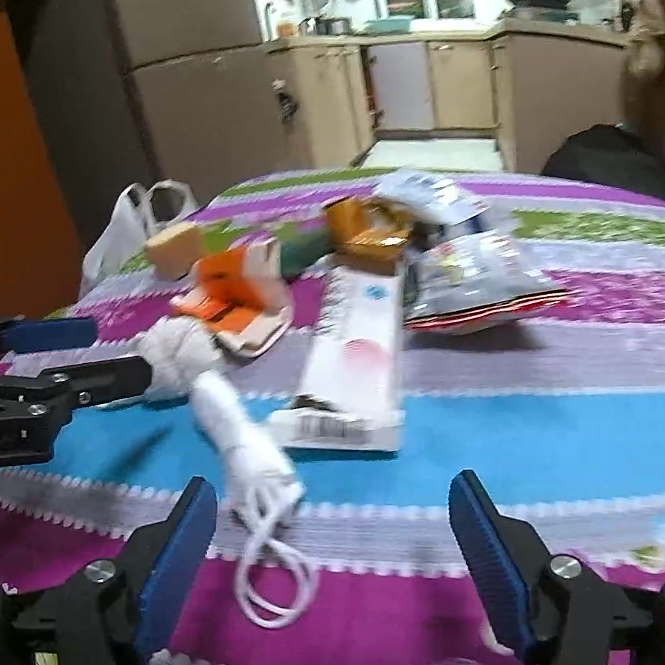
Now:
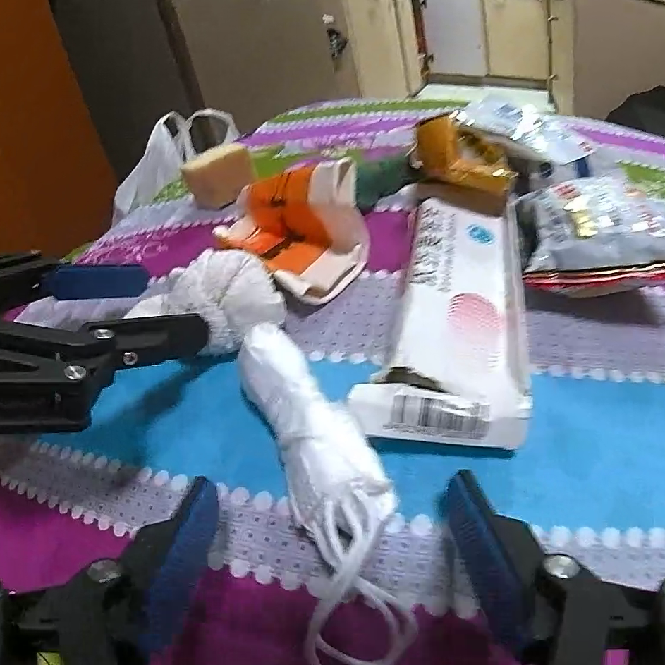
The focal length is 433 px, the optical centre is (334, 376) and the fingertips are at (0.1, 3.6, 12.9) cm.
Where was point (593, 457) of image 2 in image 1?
[463, 453]
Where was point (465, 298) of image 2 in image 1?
[357, 343]
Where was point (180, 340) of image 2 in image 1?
[126, 381]
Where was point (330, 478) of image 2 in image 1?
[251, 471]
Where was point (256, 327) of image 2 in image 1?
[201, 374]
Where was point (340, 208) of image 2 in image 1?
[269, 279]
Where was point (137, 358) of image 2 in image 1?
[90, 397]
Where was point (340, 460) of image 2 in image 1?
[259, 460]
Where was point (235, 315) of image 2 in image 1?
[186, 369]
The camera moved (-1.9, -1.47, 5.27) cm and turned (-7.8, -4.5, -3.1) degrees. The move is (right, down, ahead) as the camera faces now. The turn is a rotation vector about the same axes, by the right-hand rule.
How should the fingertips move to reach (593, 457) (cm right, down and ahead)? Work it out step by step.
Same point in image 1: (463, 453)
Lens distortion: too large to triangulate
Estimated depth ≈ 12.7 cm
Right of the camera ≈ 8.8 cm
Down from the camera ≈ 2.8 cm
Offset = (right, down, depth) − fingertips = (8.8, 2.8, 12.7) − (0.1, 3.6, 12.9) = (8.7, -0.8, -0.2) cm
Would the fingertips close on that exact spot? no
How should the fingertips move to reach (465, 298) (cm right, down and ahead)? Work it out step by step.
Same point in image 1: (357, 343)
Lens distortion: too large to triangulate
Estimated depth ≈ 15.2 cm
Right of the camera ≈ 4.8 cm
Down from the camera ≈ -2.9 cm
Offset = (right, down, depth) − fingertips = (4.8, -2.9, 15.2) − (0.1, 3.6, 12.9) = (4.7, -6.5, 2.3) cm
Would the fingertips close on that exact spot? no
